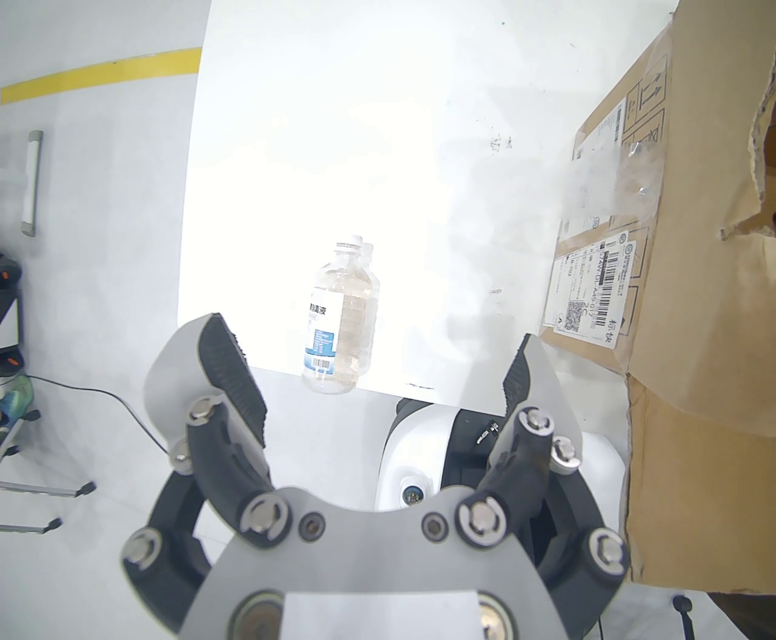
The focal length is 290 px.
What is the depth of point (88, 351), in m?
1.200
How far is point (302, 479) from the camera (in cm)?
106.5
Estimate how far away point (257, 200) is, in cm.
37.9
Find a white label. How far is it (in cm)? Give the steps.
Position in the image: (324, 303)
Edges: (316, 371), (328, 291)
Span in the image = √((328 - 316)² + (371 - 291)²) = 81 px
True span ≈ 8.8 cm
Depth = focal length · true span / span in the image = 290 · 8.8 / 81 = 31.5 cm
